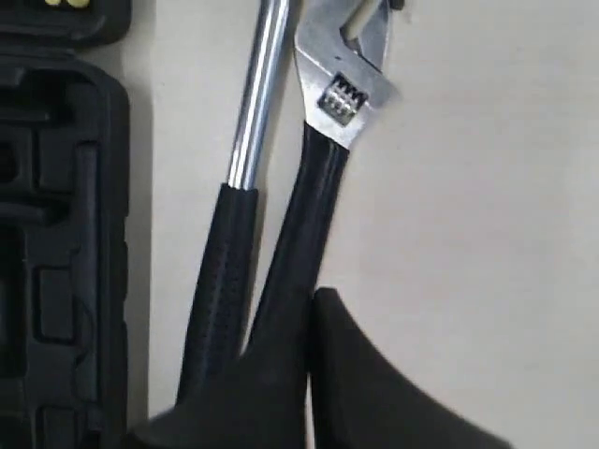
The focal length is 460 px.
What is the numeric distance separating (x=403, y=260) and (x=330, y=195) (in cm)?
4.7

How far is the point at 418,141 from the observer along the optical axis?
0.684ft

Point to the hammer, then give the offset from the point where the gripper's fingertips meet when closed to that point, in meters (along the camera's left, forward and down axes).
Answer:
(223,270), offset (0.036, 0.088, -0.004)

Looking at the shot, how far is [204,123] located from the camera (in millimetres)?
212

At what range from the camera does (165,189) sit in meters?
0.218

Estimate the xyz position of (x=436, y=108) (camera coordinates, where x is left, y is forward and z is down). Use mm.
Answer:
(-61, 206, -43)

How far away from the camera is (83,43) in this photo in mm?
184

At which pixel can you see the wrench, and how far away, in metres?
(324,178), 0.209 metres

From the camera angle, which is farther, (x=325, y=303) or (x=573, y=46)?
(x=573, y=46)

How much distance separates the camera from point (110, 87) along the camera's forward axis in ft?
0.625

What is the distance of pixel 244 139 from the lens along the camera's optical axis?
0.686 ft

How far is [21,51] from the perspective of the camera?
18.1cm

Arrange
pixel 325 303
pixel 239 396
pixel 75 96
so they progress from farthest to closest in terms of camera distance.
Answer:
pixel 75 96, pixel 325 303, pixel 239 396

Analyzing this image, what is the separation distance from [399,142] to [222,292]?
105mm

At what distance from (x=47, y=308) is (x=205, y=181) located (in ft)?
0.286

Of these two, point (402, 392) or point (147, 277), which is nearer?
point (402, 392)

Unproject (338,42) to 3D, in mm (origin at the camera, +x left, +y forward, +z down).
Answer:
(-17, 200, -71)

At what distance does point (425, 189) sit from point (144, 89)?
0.136 m

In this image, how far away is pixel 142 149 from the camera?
215 mm
